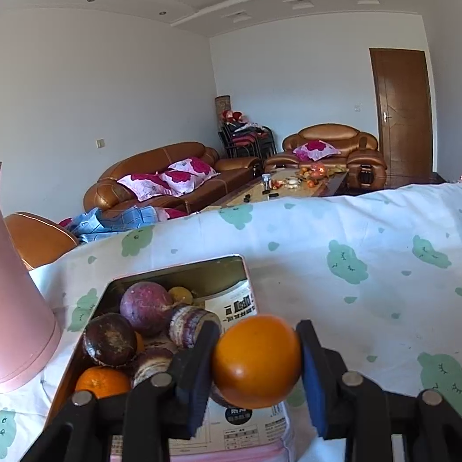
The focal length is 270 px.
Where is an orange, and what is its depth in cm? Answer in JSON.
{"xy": [255, 363], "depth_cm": 9.0}
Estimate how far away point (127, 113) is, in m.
2.523
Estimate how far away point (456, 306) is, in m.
0.214
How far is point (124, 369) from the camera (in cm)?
17.4
